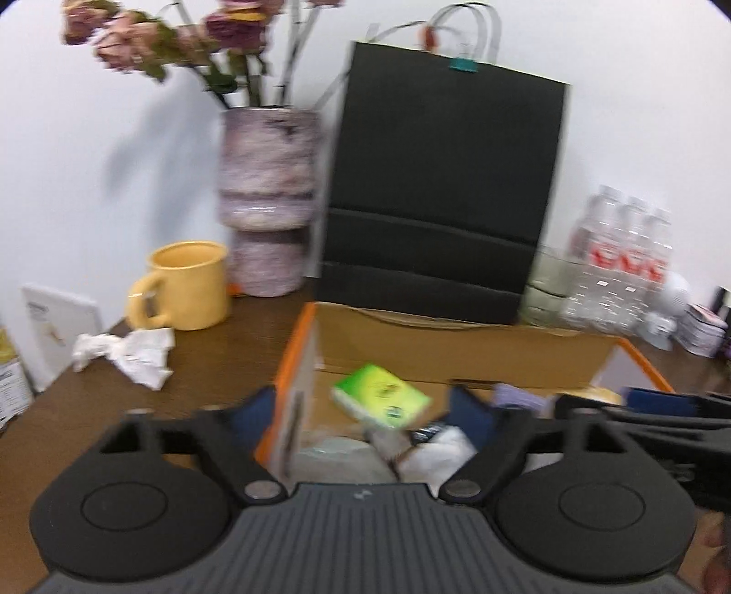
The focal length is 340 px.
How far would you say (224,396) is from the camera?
0.894 feet

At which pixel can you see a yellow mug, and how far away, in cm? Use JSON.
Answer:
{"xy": [190, 286], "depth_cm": 32.9}

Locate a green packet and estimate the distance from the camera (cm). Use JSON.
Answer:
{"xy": [382, 395], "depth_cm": 26.7}

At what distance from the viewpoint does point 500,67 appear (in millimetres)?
290

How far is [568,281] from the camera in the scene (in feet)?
1.465

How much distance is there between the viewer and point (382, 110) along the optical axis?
32.7 centimetres

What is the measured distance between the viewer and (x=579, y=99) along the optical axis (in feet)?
1.198

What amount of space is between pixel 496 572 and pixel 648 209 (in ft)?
2.082

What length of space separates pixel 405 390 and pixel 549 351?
0.510 feet

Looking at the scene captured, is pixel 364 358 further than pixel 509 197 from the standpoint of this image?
No

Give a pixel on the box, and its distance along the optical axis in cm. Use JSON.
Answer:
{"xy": [297, 347], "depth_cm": 22.6}

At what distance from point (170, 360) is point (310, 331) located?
16.0 cm

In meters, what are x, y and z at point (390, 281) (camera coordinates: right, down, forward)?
(0.032, -0.030, 0.405)

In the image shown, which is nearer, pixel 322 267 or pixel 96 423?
pixel 96 423

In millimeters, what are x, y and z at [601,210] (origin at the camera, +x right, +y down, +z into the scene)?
(356, -144, 408)

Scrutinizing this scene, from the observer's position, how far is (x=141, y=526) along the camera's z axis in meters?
0.040

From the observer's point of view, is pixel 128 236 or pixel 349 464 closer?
pixel 349 464

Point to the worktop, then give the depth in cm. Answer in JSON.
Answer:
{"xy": [206, 352], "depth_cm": 32.2}

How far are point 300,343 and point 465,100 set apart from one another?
0.307 m

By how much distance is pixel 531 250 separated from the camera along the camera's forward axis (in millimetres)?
365

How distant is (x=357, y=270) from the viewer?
1.319 ft
